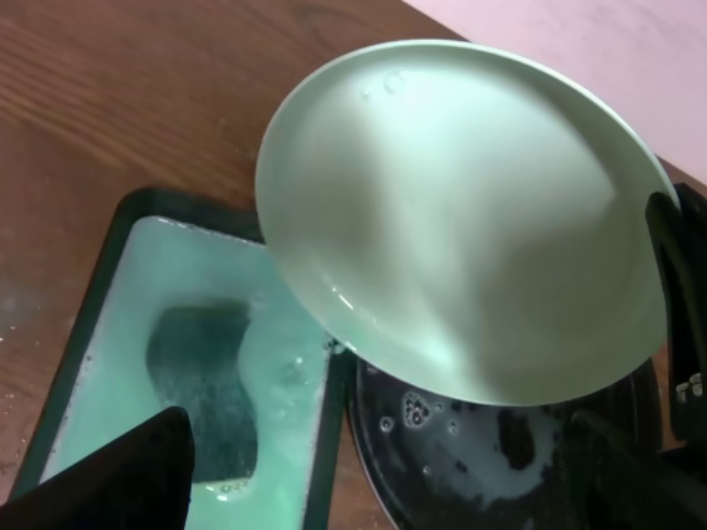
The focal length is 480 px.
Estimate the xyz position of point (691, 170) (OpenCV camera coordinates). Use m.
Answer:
(0.497, -0.140, 0.673)

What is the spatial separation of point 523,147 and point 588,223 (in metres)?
0.038

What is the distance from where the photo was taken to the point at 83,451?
318mm

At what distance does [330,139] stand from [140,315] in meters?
0.228

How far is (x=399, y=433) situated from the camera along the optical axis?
0.397 metres

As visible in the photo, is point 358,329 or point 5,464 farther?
point 5,464

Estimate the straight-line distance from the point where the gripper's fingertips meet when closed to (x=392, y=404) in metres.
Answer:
0.321

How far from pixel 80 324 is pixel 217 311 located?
9.1 centimetres

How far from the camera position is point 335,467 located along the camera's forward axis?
1.209 ft

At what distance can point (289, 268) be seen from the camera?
254mm

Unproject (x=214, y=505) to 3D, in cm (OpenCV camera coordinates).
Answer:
(-9.6, 16.6, 33.3)

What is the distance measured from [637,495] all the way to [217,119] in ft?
1.412

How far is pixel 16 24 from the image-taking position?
15.50 inches

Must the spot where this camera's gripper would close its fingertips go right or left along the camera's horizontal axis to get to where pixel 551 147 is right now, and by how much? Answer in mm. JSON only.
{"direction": "right", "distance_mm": 66}

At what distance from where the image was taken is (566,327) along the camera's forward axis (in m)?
0.208

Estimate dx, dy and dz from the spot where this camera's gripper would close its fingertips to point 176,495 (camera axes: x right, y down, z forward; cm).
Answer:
(-3.7, 0.9, -0.5)

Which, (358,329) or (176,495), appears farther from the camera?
(358,329)

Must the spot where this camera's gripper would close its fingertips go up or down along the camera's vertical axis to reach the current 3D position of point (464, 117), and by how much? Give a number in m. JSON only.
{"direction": "up", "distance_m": 0.088}

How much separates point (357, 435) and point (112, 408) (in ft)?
0.585

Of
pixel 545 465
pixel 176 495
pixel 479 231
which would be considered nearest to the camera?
pixel 176 495

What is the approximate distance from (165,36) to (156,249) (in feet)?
0.685

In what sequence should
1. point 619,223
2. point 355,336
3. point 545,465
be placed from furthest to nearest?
point 545,465
point 355,336
point 619,223

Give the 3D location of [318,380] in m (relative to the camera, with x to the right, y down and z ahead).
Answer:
(-0.027, 0.092, 0.384)

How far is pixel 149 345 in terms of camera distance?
1.145ft

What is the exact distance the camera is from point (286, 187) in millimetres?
223

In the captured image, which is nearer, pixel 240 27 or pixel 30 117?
pixel 30 117

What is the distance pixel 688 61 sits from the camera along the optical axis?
534 mm
